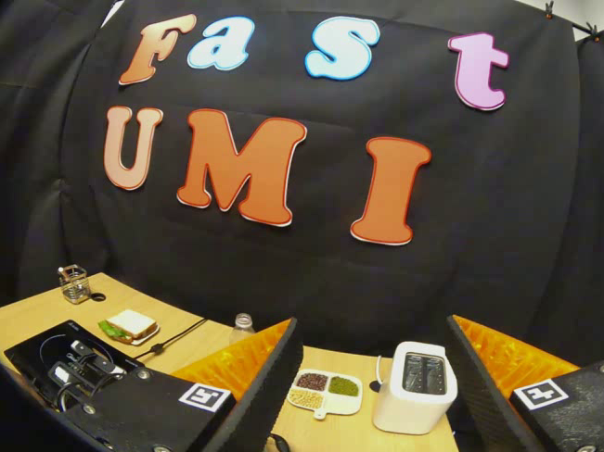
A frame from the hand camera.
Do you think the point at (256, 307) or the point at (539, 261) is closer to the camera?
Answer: point at (539, 261)
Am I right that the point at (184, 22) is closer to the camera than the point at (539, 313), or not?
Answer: no
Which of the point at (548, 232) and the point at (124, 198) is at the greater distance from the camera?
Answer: point at (124, 198)
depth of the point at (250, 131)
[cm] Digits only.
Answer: 85
